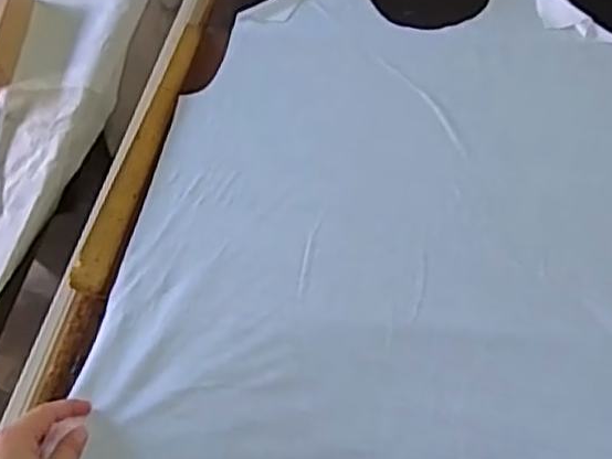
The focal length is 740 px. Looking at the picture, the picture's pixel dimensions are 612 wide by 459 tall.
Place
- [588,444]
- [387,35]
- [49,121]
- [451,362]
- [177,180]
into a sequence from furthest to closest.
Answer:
[49,121]
[387,35]
[177,180]
[451,362]
[588,444]

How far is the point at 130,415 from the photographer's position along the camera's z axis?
0.584m

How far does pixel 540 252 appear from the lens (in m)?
0.678

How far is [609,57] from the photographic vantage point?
84.9 centimetres

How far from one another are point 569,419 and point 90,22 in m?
1.153

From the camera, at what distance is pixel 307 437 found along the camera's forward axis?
22.80 inches

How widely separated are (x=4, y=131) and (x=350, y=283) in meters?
0.778

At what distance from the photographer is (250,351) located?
0.632 m

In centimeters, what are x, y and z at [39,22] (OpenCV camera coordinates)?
(-49.7, -38.5, 141.3)

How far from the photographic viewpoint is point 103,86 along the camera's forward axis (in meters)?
1.280

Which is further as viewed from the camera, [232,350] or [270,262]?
[270,262]

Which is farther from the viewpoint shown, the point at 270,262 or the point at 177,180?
the point at 177,180

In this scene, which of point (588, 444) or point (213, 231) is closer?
point (588, 444)

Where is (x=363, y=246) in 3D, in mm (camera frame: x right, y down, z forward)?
(55, 17, 700)

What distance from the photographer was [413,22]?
937 mm

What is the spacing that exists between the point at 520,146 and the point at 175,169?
363mm

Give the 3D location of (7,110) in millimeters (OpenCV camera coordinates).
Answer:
(-488, -193, 1234)

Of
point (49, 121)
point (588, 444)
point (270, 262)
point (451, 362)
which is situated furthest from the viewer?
point (49, 121)

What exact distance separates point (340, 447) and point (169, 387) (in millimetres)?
148

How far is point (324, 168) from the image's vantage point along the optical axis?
778mm

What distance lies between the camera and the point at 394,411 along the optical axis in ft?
1.940

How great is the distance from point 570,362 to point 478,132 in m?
0.287

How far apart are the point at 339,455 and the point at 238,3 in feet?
2.086
